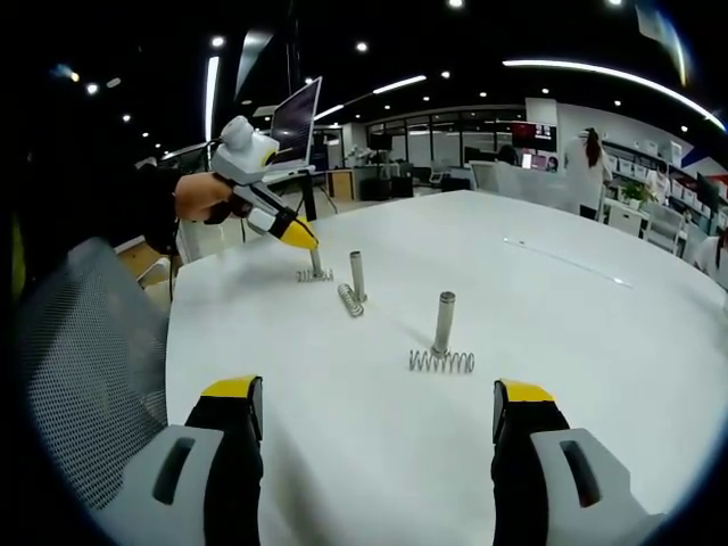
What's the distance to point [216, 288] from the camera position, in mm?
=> approximately 331 mm
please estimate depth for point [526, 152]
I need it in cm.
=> approximately 245.1 cm
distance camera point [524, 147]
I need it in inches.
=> approximately 95.3 in
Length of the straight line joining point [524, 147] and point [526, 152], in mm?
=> approximately 81 mm
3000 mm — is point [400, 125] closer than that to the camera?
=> no
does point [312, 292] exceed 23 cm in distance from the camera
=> yes
